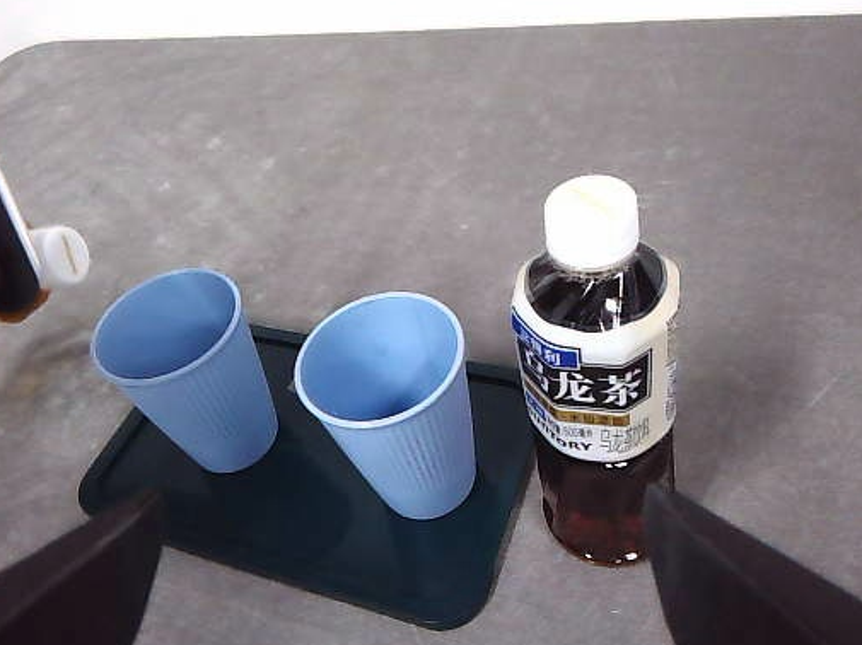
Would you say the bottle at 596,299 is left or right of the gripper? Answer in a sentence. With the gripper as reference, the bottle at 596,299 sits to the right.
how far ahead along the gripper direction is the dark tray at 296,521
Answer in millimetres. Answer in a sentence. The approach depth from the fingertips to the dark tray at 296,521 is about 258 mm.
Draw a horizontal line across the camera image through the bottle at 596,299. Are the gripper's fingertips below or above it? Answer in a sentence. In the camera image, the gripper's fingertips are below the bottle at 596,299.
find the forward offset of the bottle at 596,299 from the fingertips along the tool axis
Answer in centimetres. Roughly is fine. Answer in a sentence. The along-axis distance from the fingertips to the bottle at 596,299 works out to 14 cm.
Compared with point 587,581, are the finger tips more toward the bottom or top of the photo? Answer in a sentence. The finger tips are closer to the top edge than point 587,581.
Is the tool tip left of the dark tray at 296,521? No
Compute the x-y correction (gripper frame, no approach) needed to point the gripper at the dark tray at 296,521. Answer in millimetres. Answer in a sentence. Aligning the claw with the dark tray at 296,521 in the tool frame takes 60 mm to the left and 186 mm down.
